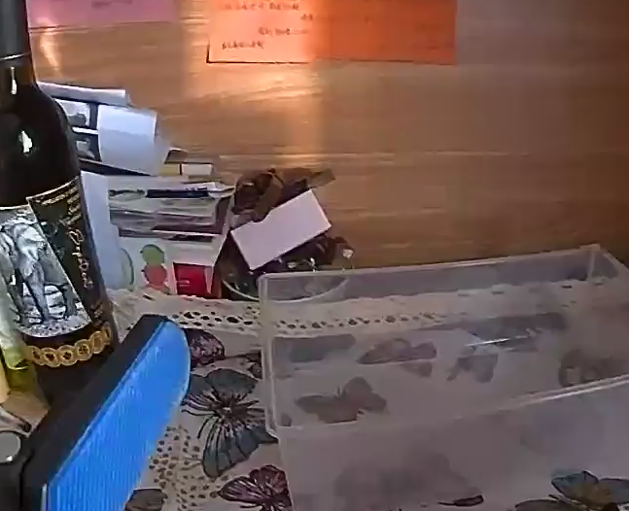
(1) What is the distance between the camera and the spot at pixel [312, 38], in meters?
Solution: 0.465 m
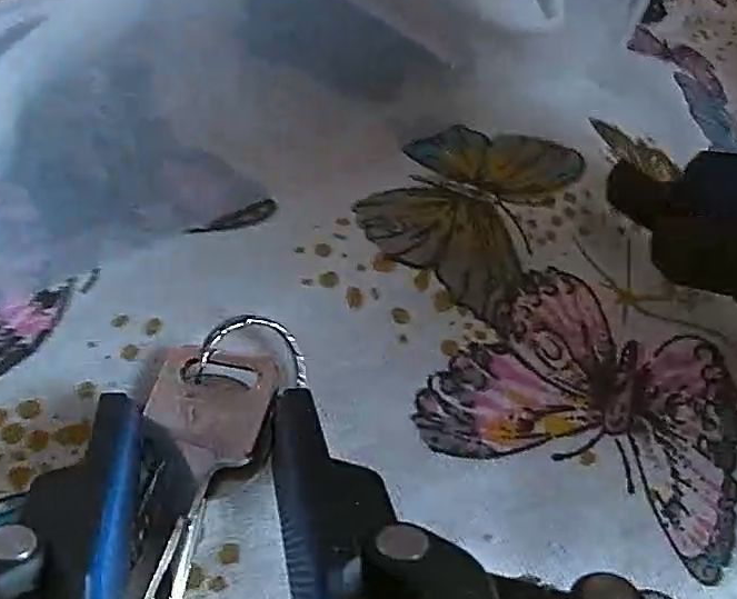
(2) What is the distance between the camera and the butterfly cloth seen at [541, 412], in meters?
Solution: 0.149 m
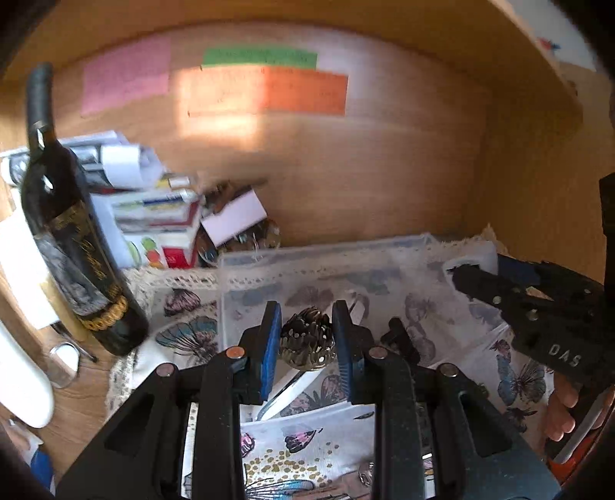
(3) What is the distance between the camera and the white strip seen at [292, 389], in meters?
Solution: 0.153 m
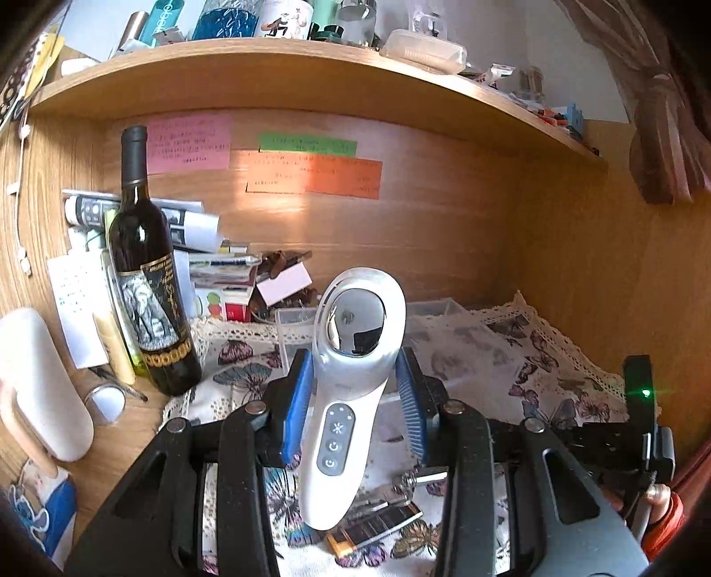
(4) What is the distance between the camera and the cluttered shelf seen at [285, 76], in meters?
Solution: 0.187 m
